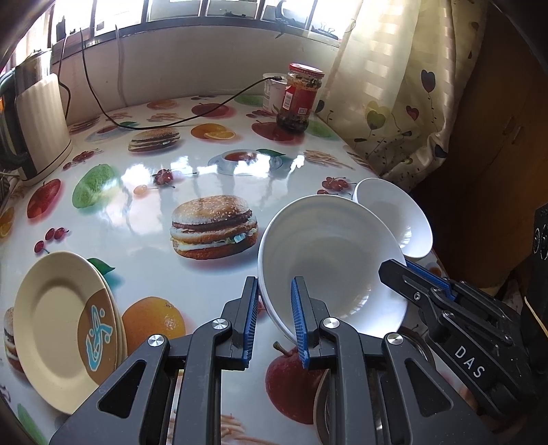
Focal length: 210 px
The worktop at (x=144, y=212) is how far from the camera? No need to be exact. 21 centimeters.
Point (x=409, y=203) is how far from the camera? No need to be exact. 23 centimeters.
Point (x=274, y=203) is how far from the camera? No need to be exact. 26 centimeters.
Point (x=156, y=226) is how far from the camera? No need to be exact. 20 centimeters.
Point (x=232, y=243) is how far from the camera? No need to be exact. 21 centimeters.
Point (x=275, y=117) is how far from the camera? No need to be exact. 42 centimeters.
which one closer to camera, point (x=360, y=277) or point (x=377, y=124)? Point (x=360, y=277).
